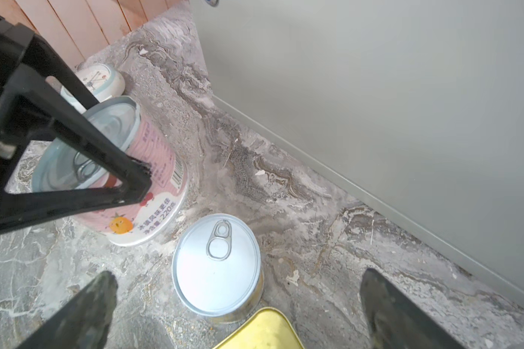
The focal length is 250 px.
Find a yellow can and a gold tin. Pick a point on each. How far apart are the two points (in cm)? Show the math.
Yellow can: at (217, 267), depth ~ 20.6 cm
Gold tin: at (255, 344), depth ~ 18.2 cm
Offset across the image ~ 5.1 cm
Depth offset = 20.6 - 18.2 = 2.4 cm
Straight-line distance = sqrt(offset across the image**2 + depth offset**2) = sqrt(5.1**2 + 2.4**2) = 5.6 cm
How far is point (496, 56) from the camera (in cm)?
12.7
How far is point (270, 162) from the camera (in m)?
0.33
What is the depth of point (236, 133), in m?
0.37
